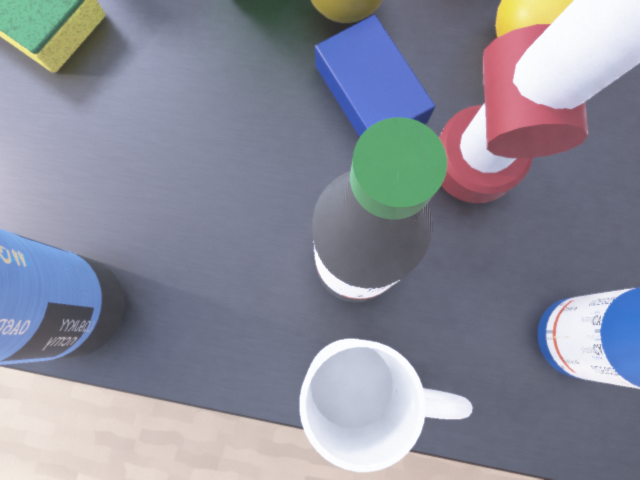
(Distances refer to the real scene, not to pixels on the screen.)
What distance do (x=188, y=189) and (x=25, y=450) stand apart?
34.14 inches

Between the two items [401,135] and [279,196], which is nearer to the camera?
[401,135]

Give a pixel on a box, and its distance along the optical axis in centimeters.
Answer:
(371, 76), 38.2 centimeters

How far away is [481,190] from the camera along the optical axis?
1.193 feet

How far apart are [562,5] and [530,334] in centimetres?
23.6

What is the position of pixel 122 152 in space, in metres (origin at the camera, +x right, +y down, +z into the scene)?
(-0.159, -0.070, 0.405)

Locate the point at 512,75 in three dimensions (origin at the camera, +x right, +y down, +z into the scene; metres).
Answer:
(0.104, -0.089, 0.271)

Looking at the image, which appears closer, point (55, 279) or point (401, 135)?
point (401, 135)

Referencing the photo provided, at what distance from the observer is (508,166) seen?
364 millimetres

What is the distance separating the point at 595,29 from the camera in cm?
20.9

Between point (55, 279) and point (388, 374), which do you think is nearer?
point (55, 279)

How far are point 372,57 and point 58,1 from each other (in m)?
0.248

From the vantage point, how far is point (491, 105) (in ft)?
0.929

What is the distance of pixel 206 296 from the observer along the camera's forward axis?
1.258ft

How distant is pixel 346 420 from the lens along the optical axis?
0.362 metres

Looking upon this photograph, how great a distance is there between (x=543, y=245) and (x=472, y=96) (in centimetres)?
13.3

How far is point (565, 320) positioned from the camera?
1.107 ft

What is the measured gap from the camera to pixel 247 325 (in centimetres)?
37.9
